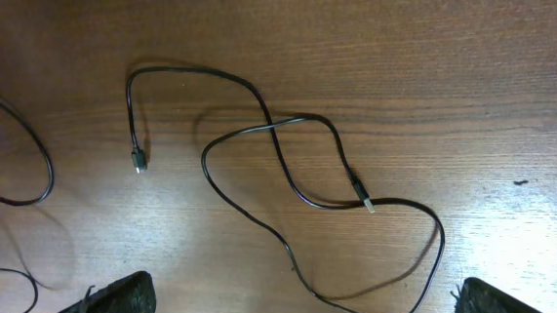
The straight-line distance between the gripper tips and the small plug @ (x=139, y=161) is 27.1 centimetres.
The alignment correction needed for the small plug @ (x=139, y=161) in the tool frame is 16.5 centimetres to the left and 4.4 centimetres down.
